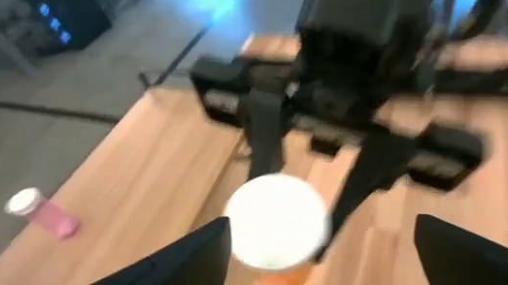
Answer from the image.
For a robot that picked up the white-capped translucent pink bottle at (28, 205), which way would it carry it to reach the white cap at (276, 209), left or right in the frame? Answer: right
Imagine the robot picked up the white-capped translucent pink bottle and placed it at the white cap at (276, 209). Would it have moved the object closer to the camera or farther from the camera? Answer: closer
